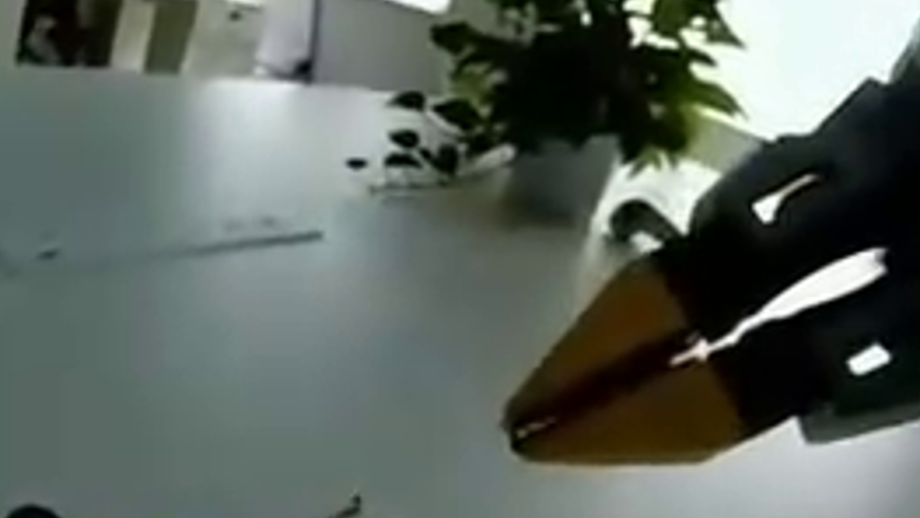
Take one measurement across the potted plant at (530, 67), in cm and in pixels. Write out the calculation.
Physical size ≈ 37.2 cm
Edge pixels: (431, 37), (701, 120)
Apparent size = √((701 - 431)² + (120 - 37)²) = 282 px
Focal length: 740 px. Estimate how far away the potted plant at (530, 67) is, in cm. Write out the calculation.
Distance from the camera = focal length × physical size / apparent size = 740 × 37.2 / 282 = 97.6 cm
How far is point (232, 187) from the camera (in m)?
0.692
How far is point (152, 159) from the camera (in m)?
0.695
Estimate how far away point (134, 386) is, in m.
0.350
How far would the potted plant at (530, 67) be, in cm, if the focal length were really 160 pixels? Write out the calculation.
Distance from the camera = focal length × physical size / apparent size = 160 × 37.2 / 282 = 21.1 cm
